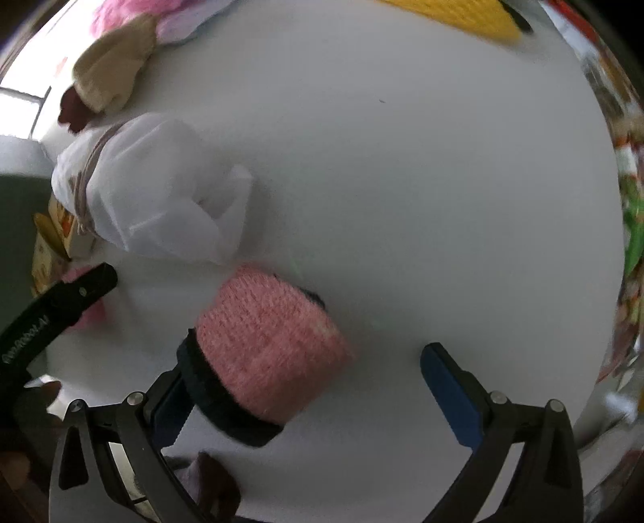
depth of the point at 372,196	9.3 cm.
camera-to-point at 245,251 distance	10.1 cm.
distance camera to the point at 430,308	9.5 cm.
